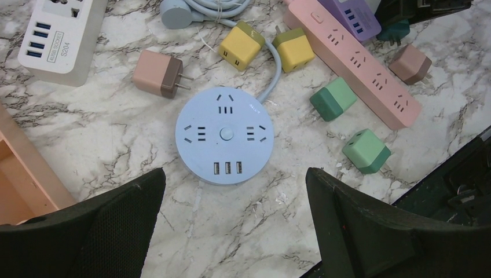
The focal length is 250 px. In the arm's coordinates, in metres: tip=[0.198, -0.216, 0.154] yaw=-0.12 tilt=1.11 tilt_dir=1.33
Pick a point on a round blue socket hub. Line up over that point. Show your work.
Round blue socket hub: pixel (224, 125)
Going straight down, the gripper lands at: (214, 183)
Offset right in the image ≈ 0.010 m
Offset up in the image ≈ 0.062 m
Image right, in the arm's axes = (cos(yaw), sin(yaw)) = (cos(-0.12), sin(-0.12)) = (0.993, -0.120)
Image up, in the arm's axes = (-sin(yaw), cos(yaw)) = (0.120, 0.993)
Move = offset right × image right + offset up × image up = 0.010 × (0.993, -0.120) + 0.062 × (0.120, 0.993) = (0.017, 0.060) m
Target = tip + move = (0.198, -0.216) + (0.017, 0.060) = (0.215, -0.156) m
Distance to move = √(0.017² + 0.060²) = 0.062 m
Lined up to begin with (within 0.02 m)? 0.062 ≥ 0.02, so no
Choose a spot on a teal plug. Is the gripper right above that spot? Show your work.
Teal plug: pixel (392, 33)
Going straight down, the gripper lands at: (214, 183)
Offset right in the image ≈ 0.254 m
Offset up in the image ≈ 0.218 m
Image right, in the arm's axes = (cos(yaw), sin(yaw)) = (cos(-0.12), sin(-0.12)) = (0.993, -0.120)
Image up, in the arm's axes = (-sin(yaw), cos(yaw)) = (0.120, 0.993)
Move = offset right × image right + offset up × image up = 0.254 × (0.993, -0.120) + 0.218 × (0.120, 0.993) = (0.278, 0.186) m
Target = tip + move = (0.198, -0.216) + (0.278, 0.186) = (0.476, -0.030) m
Distance to move = √(0.278² + 0.186²) = 0.334 m
Lined up (within 0.02 m)? 0.334 ≥ 0.02, so no
